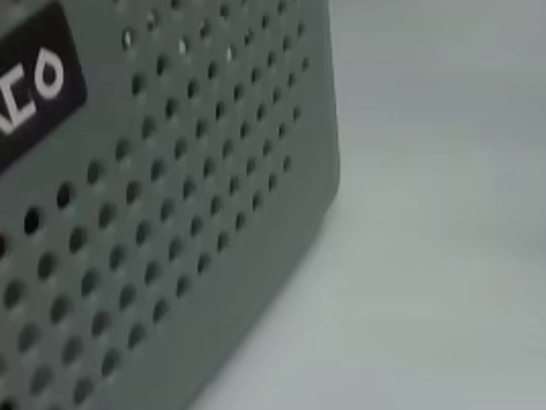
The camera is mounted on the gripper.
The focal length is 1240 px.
what depth is pixel [58, 382] at
Measure in cm. Leave out the unit.
Answer:
25
Pixel [341, 15] closer than 40 centimeters to the lens? Yes or no?
Answer:
no
Under 20 centimeters from the camera, pixel [518, 151]? Yes or no?
Answer:
no
Give me the range from the camera to pixel [161, 117]. Measure in cm. Leave out the unit.
Answer:
27
